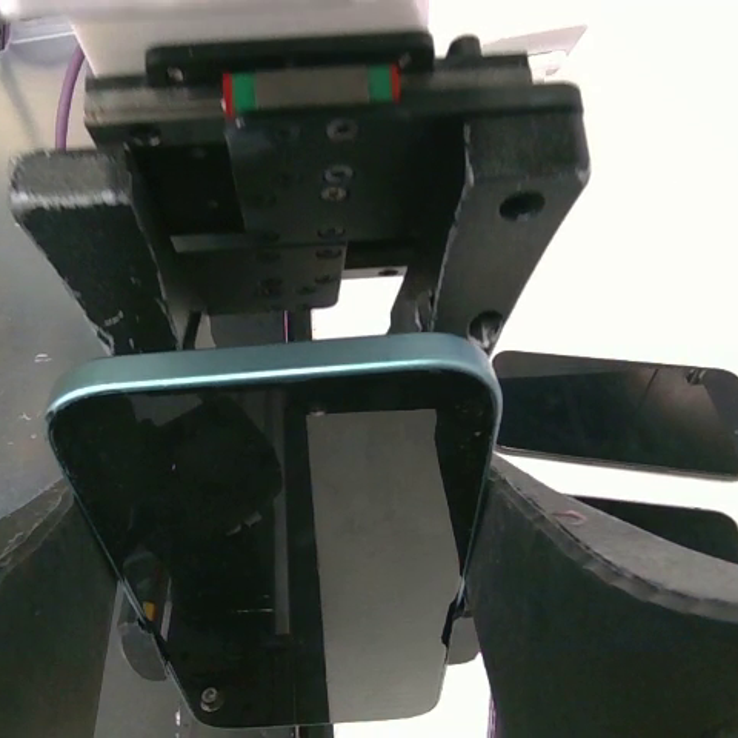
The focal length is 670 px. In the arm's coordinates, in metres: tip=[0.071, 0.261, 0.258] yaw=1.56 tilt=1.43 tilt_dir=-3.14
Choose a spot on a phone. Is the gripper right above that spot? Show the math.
Phone: pixel (277, 465)
Where the gripper would land: (349, 643)
Error right in the image ≈ 0.002 m
Error up in the image ≈ -0.016 m (measured parallel to the ground, though from here the point appears above the landing spot)
Image right, in the arm's axes = (cos(yaw), sin(yaw)) = (cos(1.56), sin(1.56)) = (0.011, 1.000)
Image up, in the arm's axes = (-sin(yaw), cos(yaw)) = (-1.000, 0.011)
Move = error right × image right + error up × image up = 0.002 × (0.011, 1.000) + (-0.016) × (-1.000, 0.011) = (0.016, 0.002) m
Target = tip + move = (0.071, 0.261) + (0.016, 0.002) = (0.087, 0.263) m
Distance to move = √(0.016² + 0.002²) = 0.016 m
Lined up (within 0.02 m)? 0.016 < 0.02, so yes
